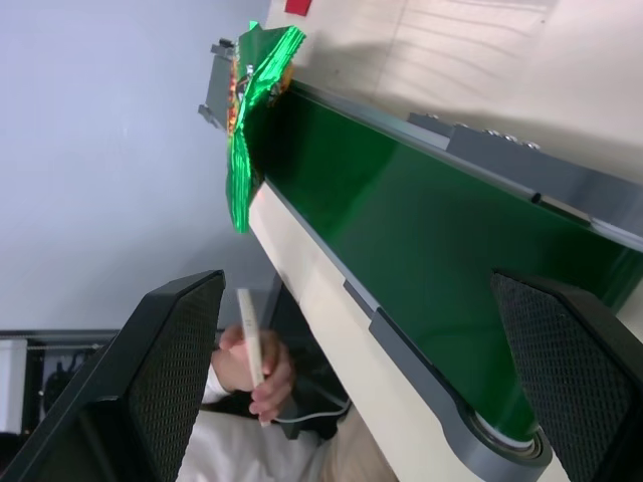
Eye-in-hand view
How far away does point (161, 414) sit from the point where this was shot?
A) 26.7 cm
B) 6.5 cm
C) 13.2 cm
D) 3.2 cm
B

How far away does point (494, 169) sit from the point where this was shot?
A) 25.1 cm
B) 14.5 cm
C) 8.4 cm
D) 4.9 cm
B

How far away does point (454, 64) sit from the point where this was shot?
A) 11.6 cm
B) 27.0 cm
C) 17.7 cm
B

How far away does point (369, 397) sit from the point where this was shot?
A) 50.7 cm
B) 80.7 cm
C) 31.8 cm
C

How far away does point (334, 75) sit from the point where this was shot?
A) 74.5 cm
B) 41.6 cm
B

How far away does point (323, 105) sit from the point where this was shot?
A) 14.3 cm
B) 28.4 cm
B

